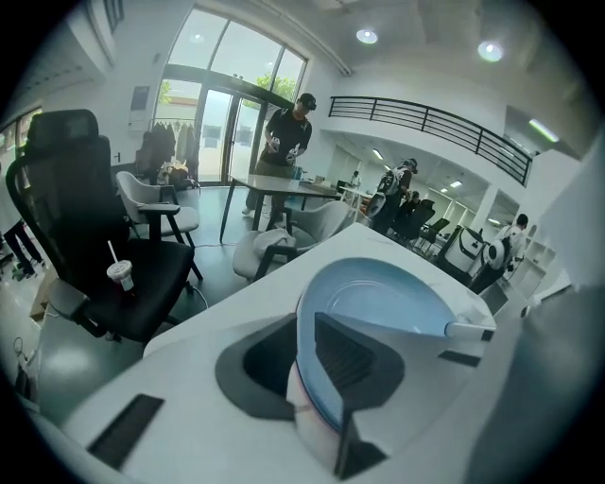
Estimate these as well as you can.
<question>In this image, is the surface at (197, 184) over 600 cm away from the camera?</question>
<answer>no</answer>
<question>For this photo, is the surface at (182, 267) or the surface at (363, 287) closer to the camera?</question>
<answer>the surface at (363, 287)</answer>
<question>Quick one: depth of the surface at (184, 226)? In centimetres, please.</question>
<answer>74.8 cm</answer>
<question>Relative to the camera, is the surface at (290, 253) nearer than the surface at (250, 187)?</question>
<answer>yes</answer>
<question>Give me the depth of the surface at (248, 249). In centimetres, please.</question>
<answer>72.8 cm</answer>
<question>Please give distance of the surface at (250, 187) from the surface at (290, 253). In centimetres, please.</question>
<answer>62.6 cm</answer>
